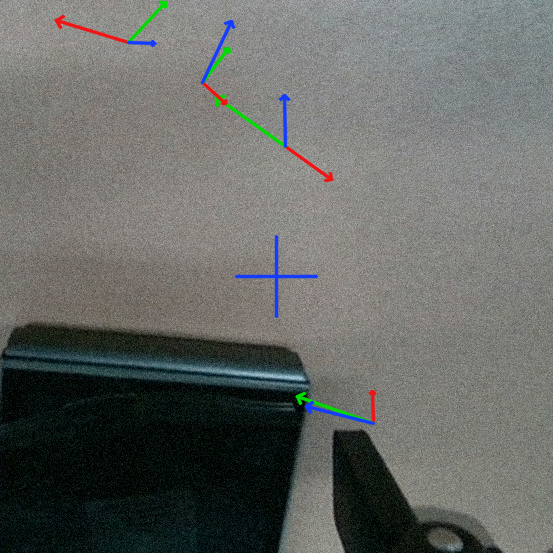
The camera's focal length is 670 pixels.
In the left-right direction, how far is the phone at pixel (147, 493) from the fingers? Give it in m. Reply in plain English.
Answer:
0.003 m to the right, more or less.
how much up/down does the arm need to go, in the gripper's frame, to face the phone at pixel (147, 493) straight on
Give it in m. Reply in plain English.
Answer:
Looks like 0.010 m down.
